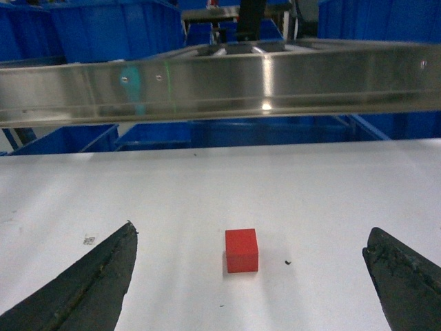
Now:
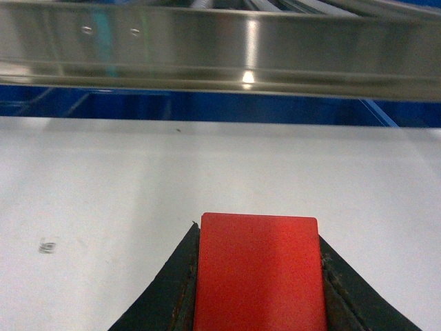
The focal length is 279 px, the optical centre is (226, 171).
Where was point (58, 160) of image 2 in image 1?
[99, 181]
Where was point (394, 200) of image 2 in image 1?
[386, 196]
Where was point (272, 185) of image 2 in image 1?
[274, 189]
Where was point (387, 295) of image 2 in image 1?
hidden
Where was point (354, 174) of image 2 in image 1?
[348, 178]
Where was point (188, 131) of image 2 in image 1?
[203, 154]
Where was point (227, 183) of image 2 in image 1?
[235, 190]
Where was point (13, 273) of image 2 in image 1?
[64, 258]
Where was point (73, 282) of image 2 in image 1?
hidden
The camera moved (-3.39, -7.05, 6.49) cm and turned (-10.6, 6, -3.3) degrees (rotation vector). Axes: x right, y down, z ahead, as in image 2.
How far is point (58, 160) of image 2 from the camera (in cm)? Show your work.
In image 1: (99, 181)
Lens distortion: small
Corrected for the turn = (99, 181) rotated by (10.6, -6, 3.3) degrees = (61, 119)
Shift in y = 119 - 160 = -41 px
Pixels from centre = 119 - 171 = -52 px
Depth = (focal length × move down - pixels from centre × move ahead) / shift = (279 × (-7.05) - (-52) × 6.49) / (-41) = (-1966.95 - (-337.48)) / (-41) = -1629.47 / (-41) = 39.7 cm
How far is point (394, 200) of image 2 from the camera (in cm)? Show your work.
In image 1: (386, 196)
Lens distortion: small
Corrected for the turn = (386, 196) rotated by (10.6, -6, 3.3) degrees = (349, 152)
Shift in y = 152 - 200 = -48 px
Pixels from centre = 152 - 171 = -19 px
Depth = (focal length × move down - pixels from centre × move ahead) / shift = (279 × (-7.05) - (-19) × 6.49) / (-48) = (-1966.95 - (-123.31)) / (-48) = -1843.64 / (-48) = 38.4 cm
